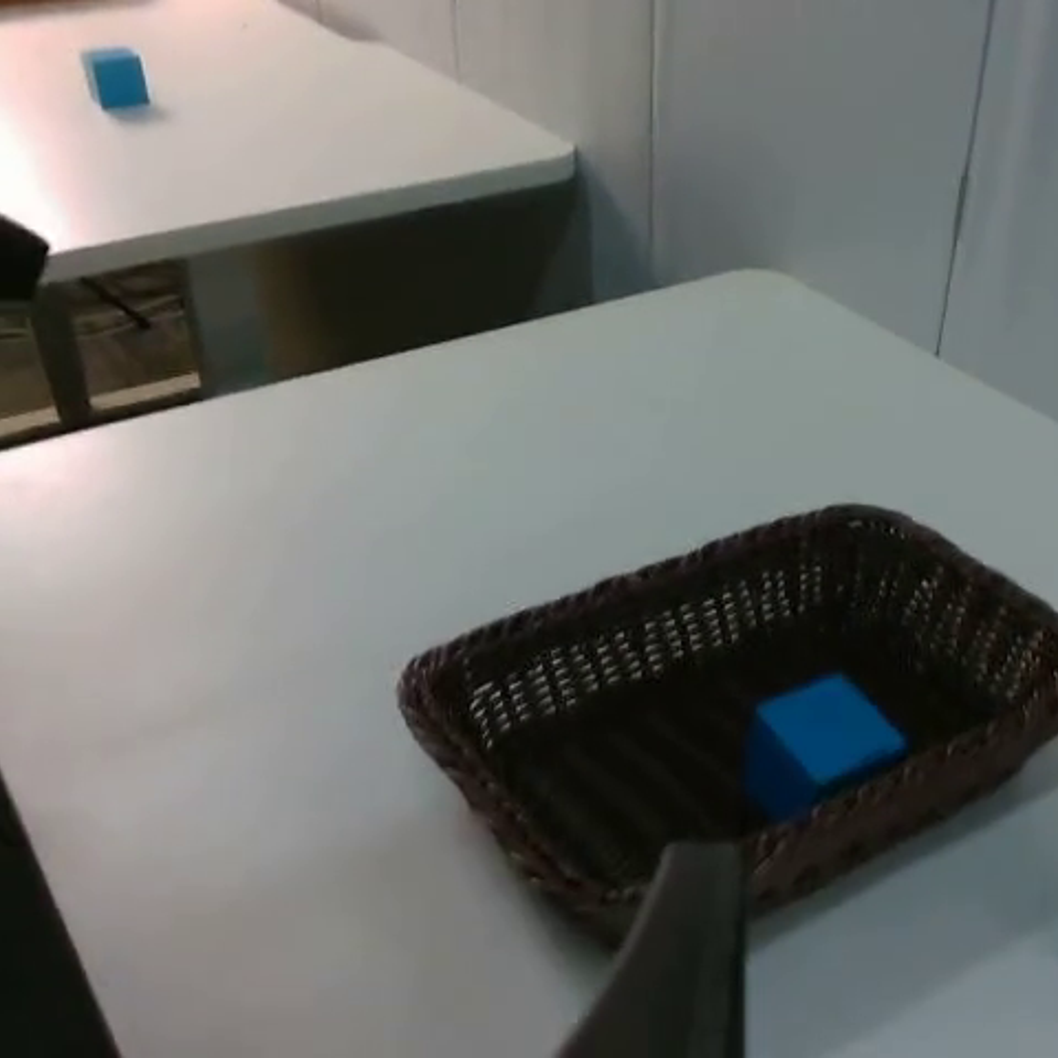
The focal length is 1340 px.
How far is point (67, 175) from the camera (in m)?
1.235
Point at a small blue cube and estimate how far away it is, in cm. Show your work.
Position in the image: (117, 80)
Edge pixels: (90, 87), (144, 74)
Span in pixels = sqrt((144 - 90)^2 + (87 - 74)^2) = 56 px
Physical span: about 5.5 cm
Distance from the camera = focal length * physical span / span in pixels = 1340 * 5.5 / 56 = 131.6 cm
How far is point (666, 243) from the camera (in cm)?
126.0
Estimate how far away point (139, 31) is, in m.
1.641
